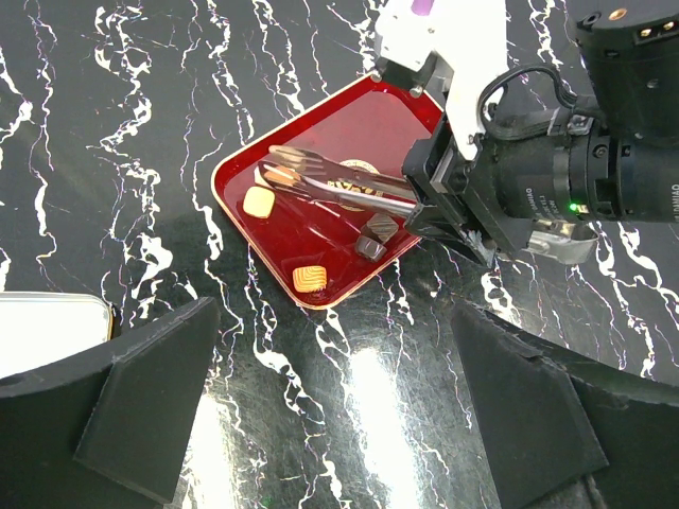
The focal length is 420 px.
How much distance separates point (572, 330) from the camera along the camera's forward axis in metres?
0.394

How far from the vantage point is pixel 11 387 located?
6.5cm

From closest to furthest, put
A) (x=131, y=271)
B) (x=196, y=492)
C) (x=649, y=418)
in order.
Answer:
(x=649, y=418), (x=196, y=492), (x=131, y=271)

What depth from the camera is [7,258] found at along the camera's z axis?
1.145 ft

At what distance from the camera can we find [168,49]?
426 millimetres

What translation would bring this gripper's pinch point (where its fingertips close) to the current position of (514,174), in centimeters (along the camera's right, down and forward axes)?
(8.8, -6.1, 5.7)

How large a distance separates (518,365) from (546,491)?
0.089 feet

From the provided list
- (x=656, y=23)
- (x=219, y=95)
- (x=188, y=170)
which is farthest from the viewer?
(x=219, y=95)

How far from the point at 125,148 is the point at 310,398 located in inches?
11.32

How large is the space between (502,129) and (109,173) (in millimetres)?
344

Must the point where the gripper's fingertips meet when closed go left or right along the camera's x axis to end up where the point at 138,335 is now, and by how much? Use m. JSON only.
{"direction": "left", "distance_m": 0.048}

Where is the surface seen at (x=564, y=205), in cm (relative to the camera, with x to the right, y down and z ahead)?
(10.7, -2.5, 19.6)

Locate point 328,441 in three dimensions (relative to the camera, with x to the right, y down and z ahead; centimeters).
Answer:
(-1.1, 15.1, 34.0)

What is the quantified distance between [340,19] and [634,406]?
499 mm

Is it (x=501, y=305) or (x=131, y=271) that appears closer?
(x=131, y=271)

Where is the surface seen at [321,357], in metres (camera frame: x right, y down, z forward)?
(-0.017, 0.086, 0.358)

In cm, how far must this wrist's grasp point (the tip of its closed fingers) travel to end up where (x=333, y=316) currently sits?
22.2

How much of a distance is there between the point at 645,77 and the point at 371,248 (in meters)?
0.249

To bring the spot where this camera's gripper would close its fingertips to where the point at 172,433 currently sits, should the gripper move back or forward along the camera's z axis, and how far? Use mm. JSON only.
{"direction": "back", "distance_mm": 40}

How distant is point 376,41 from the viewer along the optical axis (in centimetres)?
17.8

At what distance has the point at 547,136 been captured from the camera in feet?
0.634

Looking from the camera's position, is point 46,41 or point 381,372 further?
point 46,41

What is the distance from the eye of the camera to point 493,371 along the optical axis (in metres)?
0.115

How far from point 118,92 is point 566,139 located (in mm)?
406

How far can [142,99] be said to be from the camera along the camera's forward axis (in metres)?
0.406

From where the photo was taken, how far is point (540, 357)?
0.304 feet
